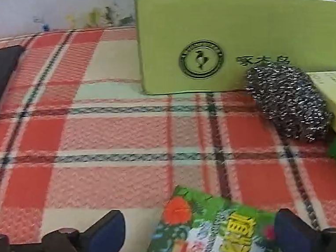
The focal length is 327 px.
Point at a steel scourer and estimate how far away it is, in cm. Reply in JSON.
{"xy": [290, 103], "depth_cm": 22.3}
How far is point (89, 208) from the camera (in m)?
0.19
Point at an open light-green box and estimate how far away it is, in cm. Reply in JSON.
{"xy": [274, 32], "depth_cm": 23.8}
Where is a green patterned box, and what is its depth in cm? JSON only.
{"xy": [211, 250], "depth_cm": 14.4}
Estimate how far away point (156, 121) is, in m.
0.24
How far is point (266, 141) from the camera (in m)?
0.23
